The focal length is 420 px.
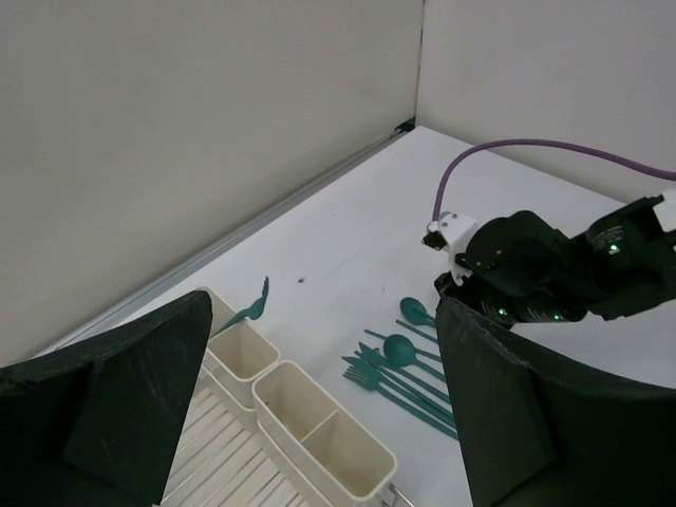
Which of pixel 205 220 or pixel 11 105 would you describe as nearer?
pixel 11 105

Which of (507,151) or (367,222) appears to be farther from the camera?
(507,151)

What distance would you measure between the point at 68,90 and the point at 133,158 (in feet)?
0.378

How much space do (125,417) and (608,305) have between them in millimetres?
379

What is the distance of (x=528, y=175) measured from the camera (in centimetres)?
82.5

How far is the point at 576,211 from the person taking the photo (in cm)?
74.2

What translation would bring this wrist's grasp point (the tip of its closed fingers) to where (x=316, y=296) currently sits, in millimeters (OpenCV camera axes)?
(-27, 43, 484)

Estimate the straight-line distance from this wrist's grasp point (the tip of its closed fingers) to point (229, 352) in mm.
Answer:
284

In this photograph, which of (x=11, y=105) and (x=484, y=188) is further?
(x=484, y=188)

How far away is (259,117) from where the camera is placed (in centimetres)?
68.6

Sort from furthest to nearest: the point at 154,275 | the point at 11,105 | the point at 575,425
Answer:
the point at 154,275
the point at 11,105
the point at 575,425

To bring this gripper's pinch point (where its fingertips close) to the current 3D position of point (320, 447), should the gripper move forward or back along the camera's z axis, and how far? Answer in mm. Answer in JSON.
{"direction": "forward", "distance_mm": 191}

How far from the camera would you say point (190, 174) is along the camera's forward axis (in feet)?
2.118

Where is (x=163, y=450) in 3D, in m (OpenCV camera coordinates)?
(-0.048, 0.053, 0.112)

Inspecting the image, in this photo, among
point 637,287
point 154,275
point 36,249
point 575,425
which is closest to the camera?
point 575,425

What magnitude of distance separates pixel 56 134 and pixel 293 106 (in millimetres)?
370

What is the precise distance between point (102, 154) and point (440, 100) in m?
0.701

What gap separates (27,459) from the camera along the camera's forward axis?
6.5 cm

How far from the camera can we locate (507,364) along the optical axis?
0.283ft

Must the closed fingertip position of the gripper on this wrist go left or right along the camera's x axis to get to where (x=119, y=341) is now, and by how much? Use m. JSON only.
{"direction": "left", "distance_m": 0.045}

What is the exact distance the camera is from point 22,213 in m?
0.500

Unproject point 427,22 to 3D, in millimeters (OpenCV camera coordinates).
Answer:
(184, -483, 847)

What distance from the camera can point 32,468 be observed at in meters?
0.067

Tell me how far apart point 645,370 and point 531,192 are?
37.5cm

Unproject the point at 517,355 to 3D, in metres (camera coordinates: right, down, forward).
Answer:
(0.039, 0.021, 0.089)

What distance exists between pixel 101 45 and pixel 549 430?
57.4cm

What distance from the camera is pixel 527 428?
77mm
